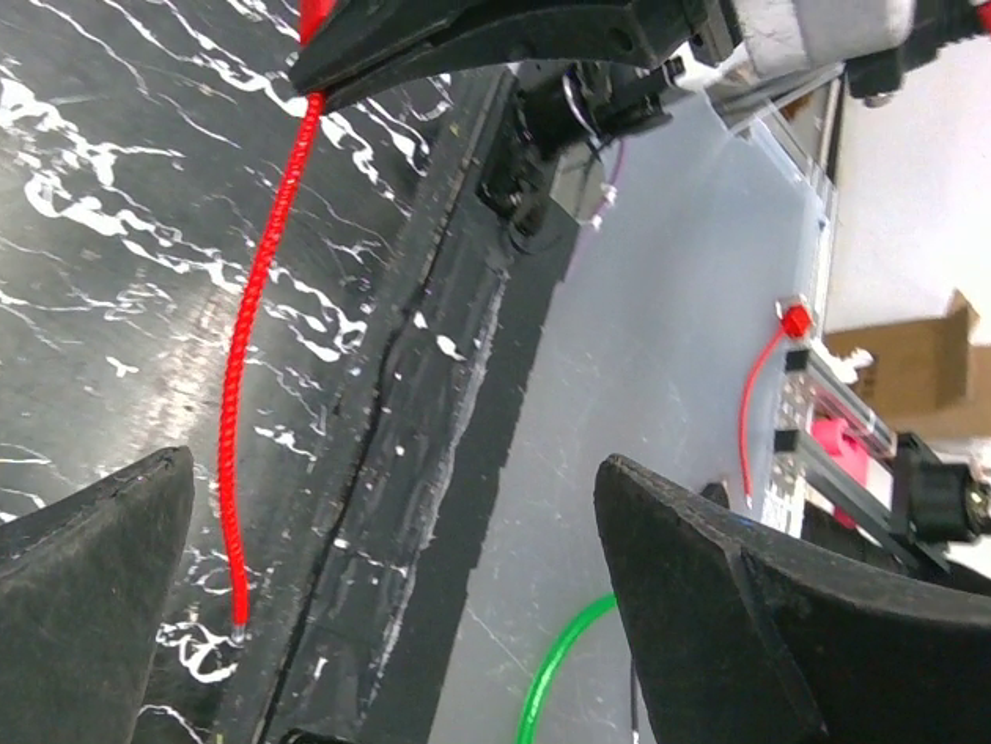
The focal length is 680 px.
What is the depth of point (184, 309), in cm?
40.0
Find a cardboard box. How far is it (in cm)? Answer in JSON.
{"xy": [935, 378], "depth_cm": 186.5}
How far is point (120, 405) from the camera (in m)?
0.374
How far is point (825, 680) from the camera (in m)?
0.070
